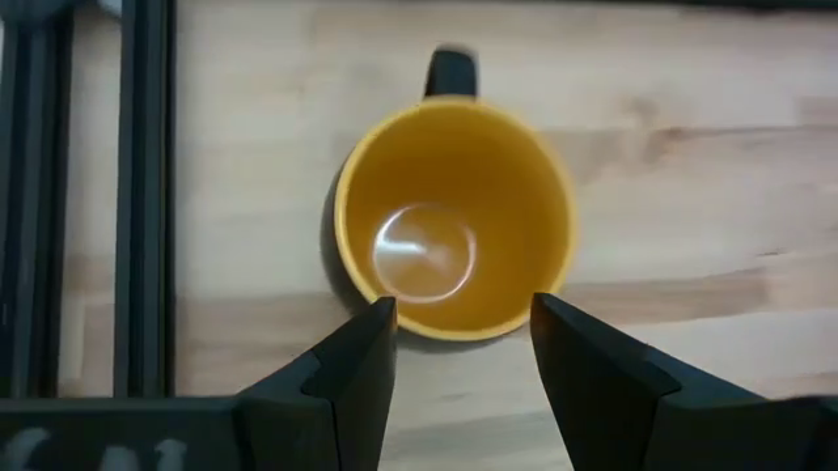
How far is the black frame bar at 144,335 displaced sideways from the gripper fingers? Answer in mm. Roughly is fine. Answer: 153 left
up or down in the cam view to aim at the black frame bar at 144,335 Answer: down
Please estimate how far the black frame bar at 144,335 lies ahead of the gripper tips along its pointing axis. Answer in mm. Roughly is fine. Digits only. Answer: 88
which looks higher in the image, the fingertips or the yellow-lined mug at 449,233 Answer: the yellow-lined mug at 449,233
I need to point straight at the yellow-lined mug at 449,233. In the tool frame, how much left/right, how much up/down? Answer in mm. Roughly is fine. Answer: 5 right, 29 down
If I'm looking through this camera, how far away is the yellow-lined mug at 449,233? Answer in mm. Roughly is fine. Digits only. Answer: 257
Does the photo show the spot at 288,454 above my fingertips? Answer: no
